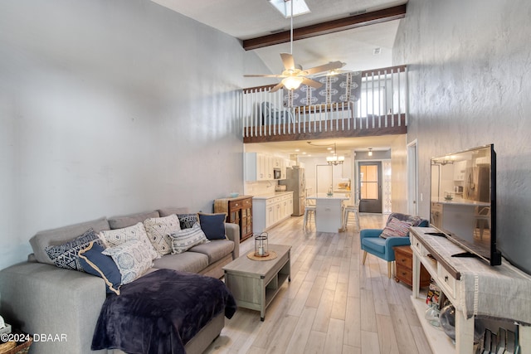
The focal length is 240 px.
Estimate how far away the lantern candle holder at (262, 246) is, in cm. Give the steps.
Edges: (260, 232), (261, 257)
Actual size ≈ 30.3 cm
Apparent size = sqrt((261 - 260)^2 + (257 - 232)^2) = 25 px
Distance from the camera = focal length * actual size / apparent size = 240 * 30.3 / 25 = 290.9 cm
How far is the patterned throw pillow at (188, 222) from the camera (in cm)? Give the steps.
Edges: (178, 220), (198, 220)
Actual size ≈ 28.5 cm
Apparent size = 198 - 178 = 20 px
Distance from the camera = focal length * actual size / apparent size = 240 * 28.5 / 20 = 342.0 cm
